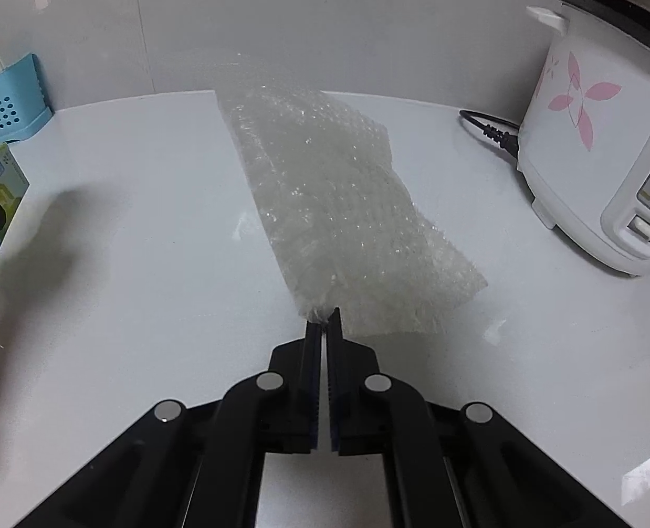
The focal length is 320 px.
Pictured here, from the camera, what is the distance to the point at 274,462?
0.144 m

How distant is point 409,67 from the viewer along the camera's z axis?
33.0 cm

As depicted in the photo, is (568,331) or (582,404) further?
(568,331)

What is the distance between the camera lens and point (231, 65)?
0.340 metres

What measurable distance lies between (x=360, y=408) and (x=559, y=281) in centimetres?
23.1

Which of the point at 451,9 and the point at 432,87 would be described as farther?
the point at 432,87

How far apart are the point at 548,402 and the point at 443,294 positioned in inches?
4.23

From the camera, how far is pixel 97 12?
249 millimetres

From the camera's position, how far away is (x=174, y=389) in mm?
162

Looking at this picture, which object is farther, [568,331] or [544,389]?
[568,331]

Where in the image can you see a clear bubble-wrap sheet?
(334, 192)

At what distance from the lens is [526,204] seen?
0.268m

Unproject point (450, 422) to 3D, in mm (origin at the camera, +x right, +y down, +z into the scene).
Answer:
(33, 42, 74)

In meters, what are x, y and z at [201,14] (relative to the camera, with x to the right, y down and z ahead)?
(-0.149, -0.293, 0.279)

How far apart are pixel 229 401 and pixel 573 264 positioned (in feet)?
0.950

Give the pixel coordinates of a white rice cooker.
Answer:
(622, 150)

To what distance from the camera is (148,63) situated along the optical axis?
0.327 meters

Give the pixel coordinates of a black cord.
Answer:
(486, 129)

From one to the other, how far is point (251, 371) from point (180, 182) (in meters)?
0.181

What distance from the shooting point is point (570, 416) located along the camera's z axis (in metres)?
0.152
